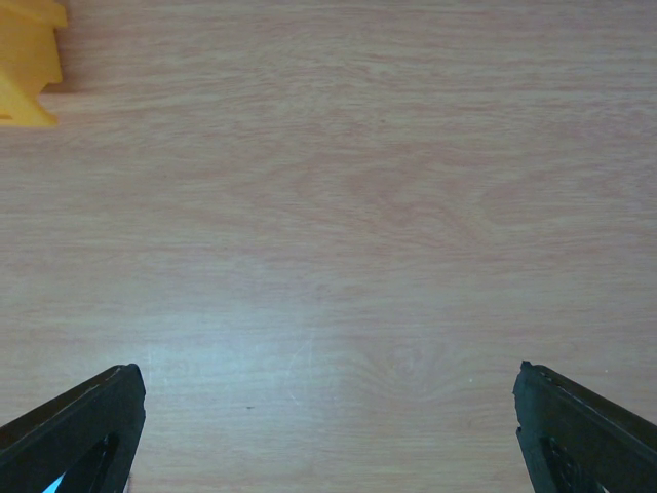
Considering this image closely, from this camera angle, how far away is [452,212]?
0.23 meters

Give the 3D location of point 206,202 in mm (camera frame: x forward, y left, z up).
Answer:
(236, 70, 24)

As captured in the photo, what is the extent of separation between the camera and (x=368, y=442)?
0.888ft

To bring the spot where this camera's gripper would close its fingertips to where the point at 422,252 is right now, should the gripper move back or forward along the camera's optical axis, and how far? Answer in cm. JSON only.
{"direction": "forward", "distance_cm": 14.2}

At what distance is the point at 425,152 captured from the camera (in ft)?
0.73

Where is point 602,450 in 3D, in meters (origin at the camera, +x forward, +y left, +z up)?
(0.065, -0.045, -0.034)

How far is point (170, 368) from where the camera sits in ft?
0.87

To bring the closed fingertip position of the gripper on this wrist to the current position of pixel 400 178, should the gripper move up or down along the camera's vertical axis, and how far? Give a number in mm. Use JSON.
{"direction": "up", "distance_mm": 71}

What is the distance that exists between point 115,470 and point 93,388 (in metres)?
0.02

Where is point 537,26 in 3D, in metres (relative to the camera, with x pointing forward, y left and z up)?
(0.206, -0.109, 0.112)

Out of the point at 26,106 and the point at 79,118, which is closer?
the point at 26,106

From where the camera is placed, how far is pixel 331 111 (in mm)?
221

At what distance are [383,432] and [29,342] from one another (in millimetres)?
243

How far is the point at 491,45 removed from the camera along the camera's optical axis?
0.21 meters

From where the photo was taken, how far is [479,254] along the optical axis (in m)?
0.24

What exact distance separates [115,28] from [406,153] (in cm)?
17.1

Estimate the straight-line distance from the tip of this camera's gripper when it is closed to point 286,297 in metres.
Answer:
0.15

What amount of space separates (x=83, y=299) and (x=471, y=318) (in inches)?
9.59

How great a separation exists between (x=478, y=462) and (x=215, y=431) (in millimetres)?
181

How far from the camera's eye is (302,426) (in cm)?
27.0

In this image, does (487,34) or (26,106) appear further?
(487,34)

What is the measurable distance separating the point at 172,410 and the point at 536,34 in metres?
0.31

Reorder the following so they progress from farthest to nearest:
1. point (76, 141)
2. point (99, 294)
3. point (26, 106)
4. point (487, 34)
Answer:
point (99, 294)
point (76, 141)
point (487, 34)
point (26, 106)

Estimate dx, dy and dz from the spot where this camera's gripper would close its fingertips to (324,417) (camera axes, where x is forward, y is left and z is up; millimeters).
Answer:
(172, 1, -82)

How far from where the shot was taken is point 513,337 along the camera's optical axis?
0.25 m

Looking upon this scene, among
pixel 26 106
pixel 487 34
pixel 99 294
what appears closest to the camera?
pixel 26 106

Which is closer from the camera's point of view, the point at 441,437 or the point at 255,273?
the point at 255,273
